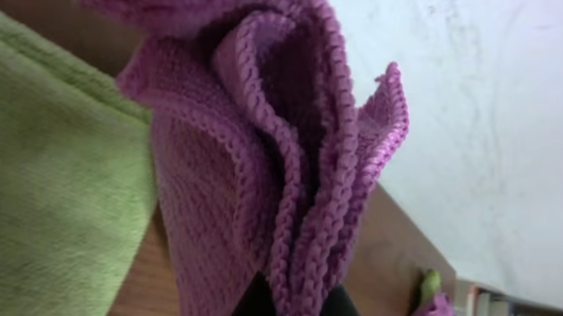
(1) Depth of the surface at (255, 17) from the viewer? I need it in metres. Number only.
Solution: 0.087
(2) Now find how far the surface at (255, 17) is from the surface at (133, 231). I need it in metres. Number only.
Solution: 0.134
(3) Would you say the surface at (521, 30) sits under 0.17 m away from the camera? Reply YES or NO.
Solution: NO
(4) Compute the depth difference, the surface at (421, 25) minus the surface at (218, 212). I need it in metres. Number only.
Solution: 0.159
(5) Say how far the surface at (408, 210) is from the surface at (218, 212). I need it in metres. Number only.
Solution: 0.615
